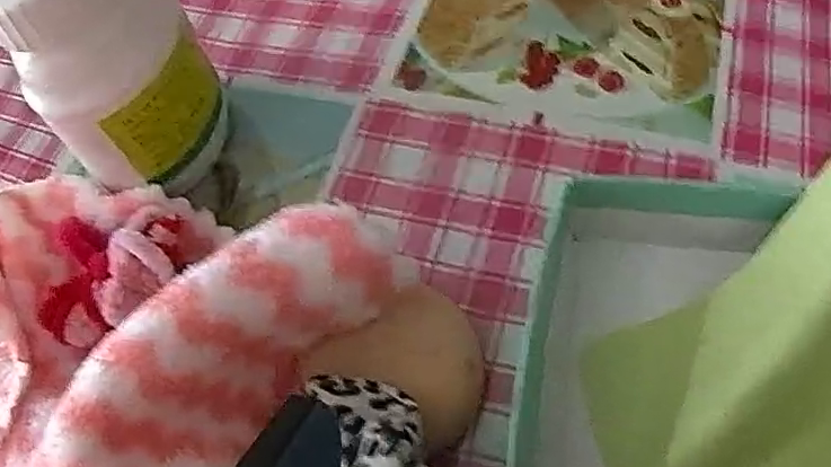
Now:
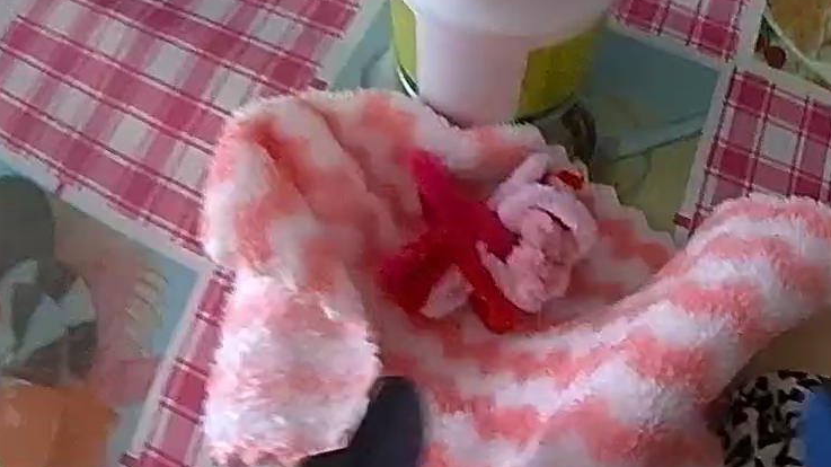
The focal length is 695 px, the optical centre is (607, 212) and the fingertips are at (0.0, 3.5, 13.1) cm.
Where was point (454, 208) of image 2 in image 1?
[86, 256]
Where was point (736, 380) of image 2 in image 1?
[237, 378]
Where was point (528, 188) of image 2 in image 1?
[122, 234]
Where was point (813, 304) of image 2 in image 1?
[275, 299]
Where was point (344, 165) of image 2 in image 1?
[27, 234]
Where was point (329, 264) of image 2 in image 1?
out of view
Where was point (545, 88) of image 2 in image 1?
[147, 151]
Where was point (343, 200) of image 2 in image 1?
[21, 259]
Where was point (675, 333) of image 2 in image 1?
[130, 332]
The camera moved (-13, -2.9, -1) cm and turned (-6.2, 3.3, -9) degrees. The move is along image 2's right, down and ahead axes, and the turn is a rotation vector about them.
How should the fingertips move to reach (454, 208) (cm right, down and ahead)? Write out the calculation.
Match in image 1: (86, 256)
Lens distortion: too large to triangulate
Estimated depth ≈ 16.6 cm
Right of the camera = (x - centre x) * depth / focal length = (454 - 607) * 16.6 / 695 = -3.7 cm
Down from the camera = (y - centre y) * depth / focal length = (208 - 212) * 16.6 / 695 = -0.1 cm
From the fingertips = (right, down, depth) - fingertips = (-3.7, -0.1, 16.6) - (0.0, 3.5, 13.1) = (-3.7, -3.6, 3.5) cm
Between the fingers? no
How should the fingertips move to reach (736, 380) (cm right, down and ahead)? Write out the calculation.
Match in image 1: (237, 378)
Lens distortion: too large to triangulate
Estimated depth ≈ 16.8 cm
Right of the camera ≈ 3.2 cm
Down from the camera ≈ 4.2 cm
From the fingertips = (right, down, depth) - fingertips = (3.2, 4.2, 16.8) - (0.0, 3.5, 13.1) = (3.2, 0.7, 3.7) cm
Between the fingers? no
